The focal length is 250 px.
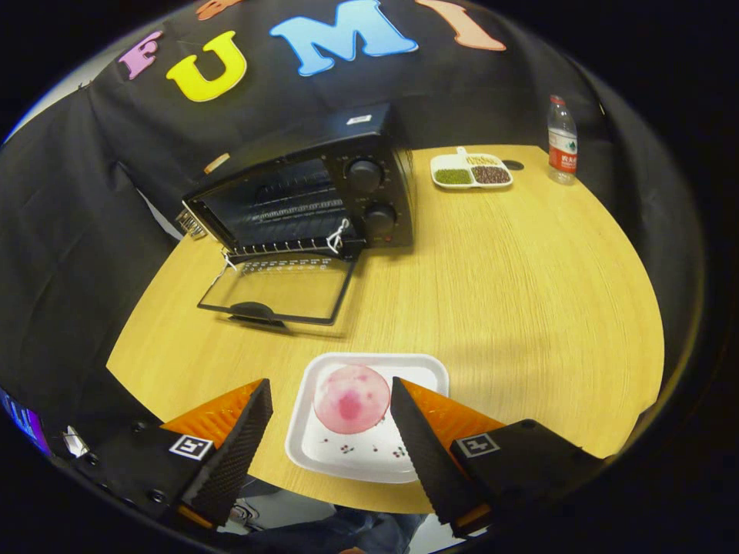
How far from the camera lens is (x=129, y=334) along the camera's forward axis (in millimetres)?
442

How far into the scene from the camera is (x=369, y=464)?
177 millimetres

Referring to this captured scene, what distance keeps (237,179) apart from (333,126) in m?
0.146

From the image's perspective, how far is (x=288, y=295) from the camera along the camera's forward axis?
0.353 meters

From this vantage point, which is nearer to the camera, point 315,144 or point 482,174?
point 315,144

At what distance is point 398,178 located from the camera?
24.4cm

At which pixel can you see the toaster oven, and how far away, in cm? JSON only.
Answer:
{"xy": [305, 196], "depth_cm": 45.9}

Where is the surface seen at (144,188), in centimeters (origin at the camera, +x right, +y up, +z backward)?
(-97.3, 47.8, -71.3)

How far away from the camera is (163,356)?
0.346 meters

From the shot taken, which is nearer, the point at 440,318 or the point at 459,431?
the point at 459,431

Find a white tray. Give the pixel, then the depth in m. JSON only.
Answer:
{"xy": [368, 454], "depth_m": 0.185}

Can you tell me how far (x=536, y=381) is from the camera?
0.620 ft

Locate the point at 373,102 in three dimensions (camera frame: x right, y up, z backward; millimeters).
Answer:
(33, 540, -524)

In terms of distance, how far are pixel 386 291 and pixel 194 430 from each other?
0.270 metres

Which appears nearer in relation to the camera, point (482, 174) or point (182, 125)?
point (482, 174)

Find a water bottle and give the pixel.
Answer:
[561,139]

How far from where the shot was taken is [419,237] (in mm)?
362

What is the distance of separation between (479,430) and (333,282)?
29.1 cm

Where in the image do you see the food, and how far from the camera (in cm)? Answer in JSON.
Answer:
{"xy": [351, 398], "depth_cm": 21.8}

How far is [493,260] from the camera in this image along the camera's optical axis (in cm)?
29.7

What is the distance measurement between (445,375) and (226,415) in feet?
0.623

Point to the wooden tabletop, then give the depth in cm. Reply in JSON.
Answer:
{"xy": [529, 292], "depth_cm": 25.3}
